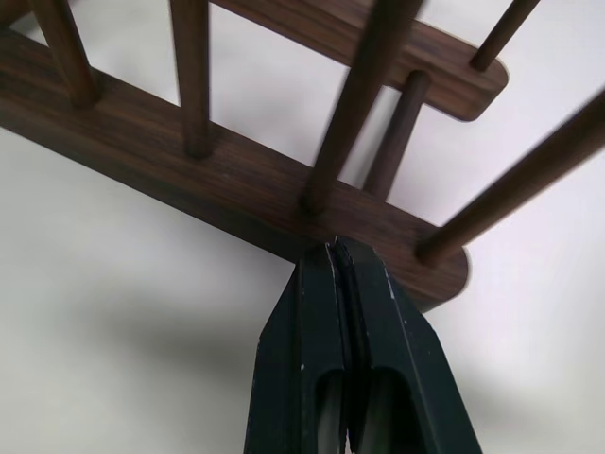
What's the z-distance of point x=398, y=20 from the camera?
2.5in
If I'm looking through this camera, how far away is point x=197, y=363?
4.1in
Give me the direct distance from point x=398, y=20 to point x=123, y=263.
3.9in
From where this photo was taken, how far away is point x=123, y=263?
4.5in
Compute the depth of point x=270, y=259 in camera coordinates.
4.9in
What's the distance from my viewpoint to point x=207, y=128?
4.2in
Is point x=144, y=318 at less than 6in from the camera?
Yes
